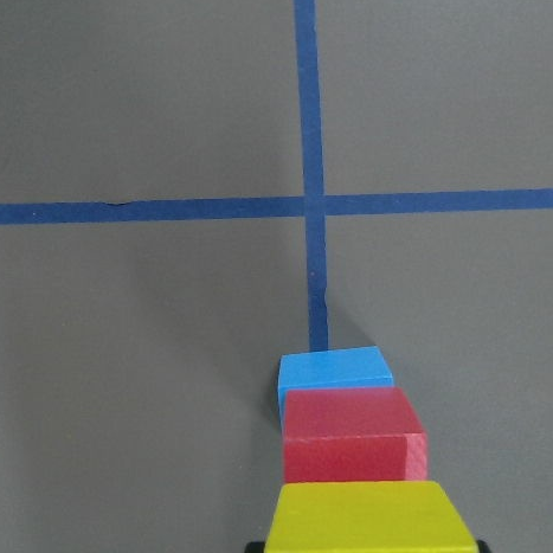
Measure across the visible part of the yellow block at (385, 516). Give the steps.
Real size ≈ 5.0 cm
Opposite edges: (275, 516), (460, 516)
Size in pixels = 460 - 275 = 185 px
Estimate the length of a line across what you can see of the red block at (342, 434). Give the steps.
Real size ≈ 4.9 cm
Opposite edges: (283, 436), (424, 433)
Size in pixels = √((424 - 283)² + (436 - 433)²) = 141 px
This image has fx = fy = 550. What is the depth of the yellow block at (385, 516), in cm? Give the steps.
Distance = focal length · real size / size in pixels = 550 · 5.0 / 185 = 14.9 cm
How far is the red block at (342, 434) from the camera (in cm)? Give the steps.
Distance = focal length · real size / size in pixels = 550 · 4.9 / 141 = 19.1 cm
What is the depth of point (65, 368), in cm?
27.9
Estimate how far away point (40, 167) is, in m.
0.27
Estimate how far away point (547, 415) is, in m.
0.29
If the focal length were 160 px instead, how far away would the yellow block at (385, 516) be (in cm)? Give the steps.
Distance = focal length · real size / size in pixels = 160 · 5.0 / 185 = 4.3 cm
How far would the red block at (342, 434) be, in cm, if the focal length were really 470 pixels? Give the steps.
Distance = focal length · real size / size in pixels = 470 · 4.9 / 141 = 16.3 cm
